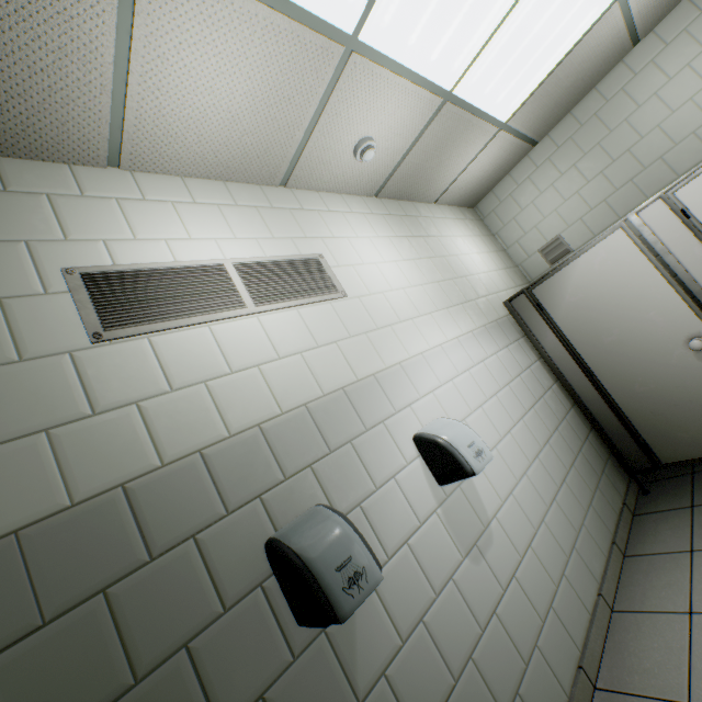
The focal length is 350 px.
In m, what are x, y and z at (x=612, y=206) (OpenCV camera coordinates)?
(2.65, -1.46, 3.55)

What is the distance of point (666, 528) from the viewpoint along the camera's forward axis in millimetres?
2422

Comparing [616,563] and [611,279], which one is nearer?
[616,563]

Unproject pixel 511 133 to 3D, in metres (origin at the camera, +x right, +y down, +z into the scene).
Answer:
(1.55, -2.10, 3.38)

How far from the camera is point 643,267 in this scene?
249 cm

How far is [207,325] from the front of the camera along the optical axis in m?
1.57

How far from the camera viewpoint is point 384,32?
1819 millimetres

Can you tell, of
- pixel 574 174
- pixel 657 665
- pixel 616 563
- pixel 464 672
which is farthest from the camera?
pixel 574 174

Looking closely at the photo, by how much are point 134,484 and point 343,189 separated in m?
2.45

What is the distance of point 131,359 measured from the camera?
51.9 inches

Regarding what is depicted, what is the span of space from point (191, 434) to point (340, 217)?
193cm

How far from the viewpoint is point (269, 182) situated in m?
2.31

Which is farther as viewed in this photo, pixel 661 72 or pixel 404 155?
pixel 661 72

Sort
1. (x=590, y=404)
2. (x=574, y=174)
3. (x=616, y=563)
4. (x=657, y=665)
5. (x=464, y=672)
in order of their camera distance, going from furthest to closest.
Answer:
(x=574, y=174), (x=590, y=404), (x=616, y=563), (x=657, y=665), (x=464, y=672)

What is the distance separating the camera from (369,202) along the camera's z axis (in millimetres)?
2998

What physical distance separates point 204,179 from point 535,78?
2.73m

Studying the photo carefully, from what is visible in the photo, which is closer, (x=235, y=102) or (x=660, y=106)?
(x=235, y=102)

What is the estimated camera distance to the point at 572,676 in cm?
169

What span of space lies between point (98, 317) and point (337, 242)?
60.7 inches

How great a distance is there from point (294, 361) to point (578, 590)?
208cm

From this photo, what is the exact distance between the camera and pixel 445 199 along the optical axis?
151 inches

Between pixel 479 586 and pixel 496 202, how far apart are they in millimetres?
4101

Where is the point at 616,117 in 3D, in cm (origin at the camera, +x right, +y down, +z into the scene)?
(256, -224, 338)
